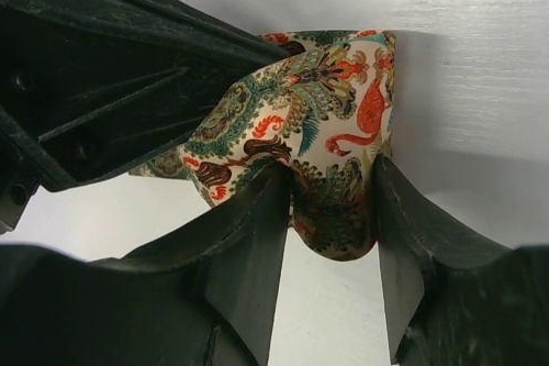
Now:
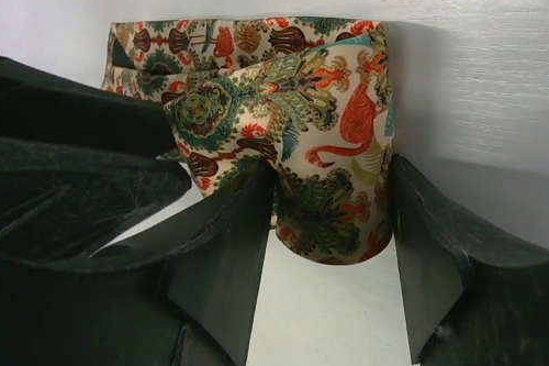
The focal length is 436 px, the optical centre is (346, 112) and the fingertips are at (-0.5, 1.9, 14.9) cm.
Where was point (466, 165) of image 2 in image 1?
[461, 155]
